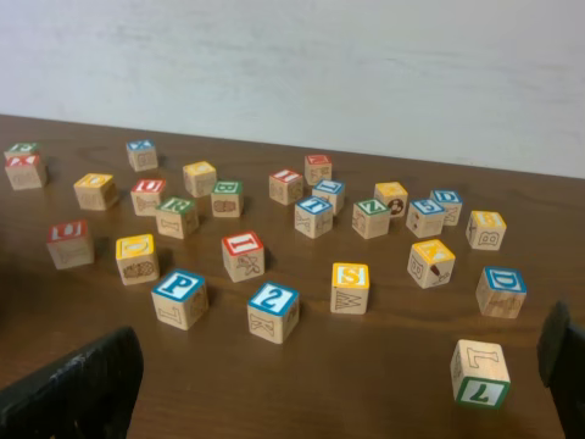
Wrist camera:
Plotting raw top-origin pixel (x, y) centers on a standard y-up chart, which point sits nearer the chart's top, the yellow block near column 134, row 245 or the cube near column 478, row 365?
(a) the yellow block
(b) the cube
b
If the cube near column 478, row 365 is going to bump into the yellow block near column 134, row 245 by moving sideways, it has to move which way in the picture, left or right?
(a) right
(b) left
b
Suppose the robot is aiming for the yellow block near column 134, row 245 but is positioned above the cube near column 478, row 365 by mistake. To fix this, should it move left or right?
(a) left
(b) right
a
